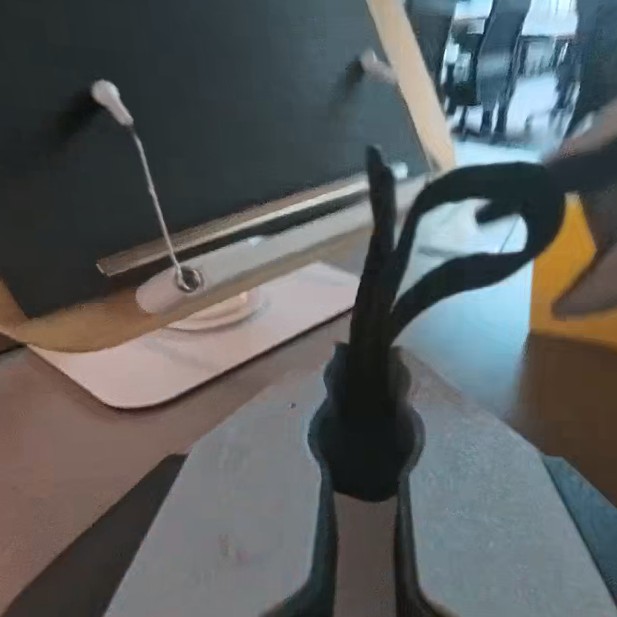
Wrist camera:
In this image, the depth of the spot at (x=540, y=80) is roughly 478.9 centimeters.
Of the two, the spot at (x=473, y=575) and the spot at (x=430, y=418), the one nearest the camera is the spot at (x=473, y=575).
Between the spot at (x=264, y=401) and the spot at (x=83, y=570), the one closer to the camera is the spot at (x=83, y=570).
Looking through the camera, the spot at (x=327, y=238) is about 31.2 centimeters away.
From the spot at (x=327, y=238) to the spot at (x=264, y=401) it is 21.0 centimeters.
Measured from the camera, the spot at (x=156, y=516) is 8.2 centimeters away.
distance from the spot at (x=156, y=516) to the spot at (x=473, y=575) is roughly 4.7 centimeters
